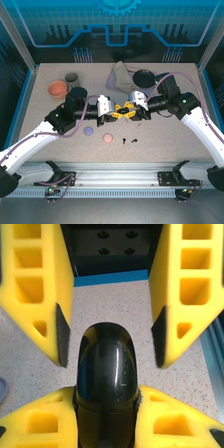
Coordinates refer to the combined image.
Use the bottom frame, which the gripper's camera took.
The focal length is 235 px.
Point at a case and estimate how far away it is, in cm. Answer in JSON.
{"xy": [106, 395], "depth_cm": 6.7}
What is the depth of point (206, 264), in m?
0.085
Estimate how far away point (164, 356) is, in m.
0.084
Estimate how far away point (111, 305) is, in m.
0.622
